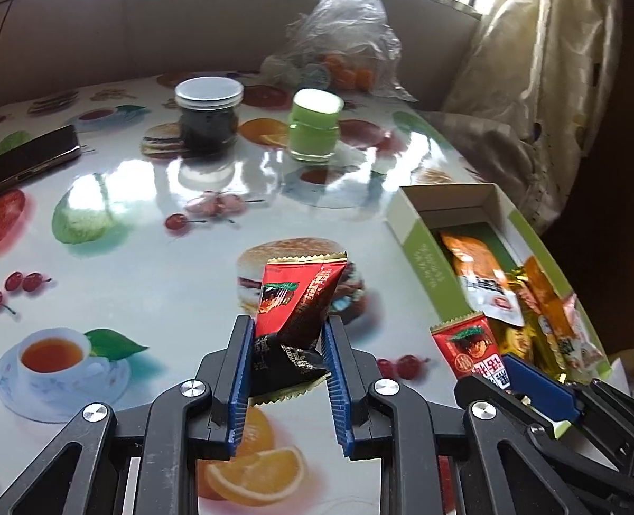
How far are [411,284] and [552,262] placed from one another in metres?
0.162

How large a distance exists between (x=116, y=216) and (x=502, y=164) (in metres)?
0.705

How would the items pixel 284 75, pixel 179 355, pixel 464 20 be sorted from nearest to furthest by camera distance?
pixel 179 355
pixel 284 75
pixel 464 20

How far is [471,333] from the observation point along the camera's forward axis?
0.155 metres

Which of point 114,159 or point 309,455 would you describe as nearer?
point 309,455

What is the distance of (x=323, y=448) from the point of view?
0.546 feet

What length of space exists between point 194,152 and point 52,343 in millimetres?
230

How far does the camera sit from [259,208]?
0.899 ft

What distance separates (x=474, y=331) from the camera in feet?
0.512

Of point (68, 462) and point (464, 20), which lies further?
point (464, 20)

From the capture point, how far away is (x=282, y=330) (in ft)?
0.353

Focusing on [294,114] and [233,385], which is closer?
[233,385]

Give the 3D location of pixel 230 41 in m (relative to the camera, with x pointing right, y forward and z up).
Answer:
(-0.140, 0.455, 0.371)

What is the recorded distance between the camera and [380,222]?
0.295m

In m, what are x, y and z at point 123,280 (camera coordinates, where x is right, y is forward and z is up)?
(-0.137, 0.202, -0.018)

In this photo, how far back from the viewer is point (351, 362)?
3.63 inches

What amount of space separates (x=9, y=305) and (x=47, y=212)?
0.099 m

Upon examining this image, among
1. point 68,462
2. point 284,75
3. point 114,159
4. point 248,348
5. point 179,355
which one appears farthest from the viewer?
point 284,75

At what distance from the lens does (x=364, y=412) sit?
0.076 meters

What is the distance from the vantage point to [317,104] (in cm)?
29.6

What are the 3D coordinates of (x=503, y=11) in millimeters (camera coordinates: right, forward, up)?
(451, 491, 549)

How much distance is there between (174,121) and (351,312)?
0.302m

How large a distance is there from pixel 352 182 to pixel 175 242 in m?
0.183
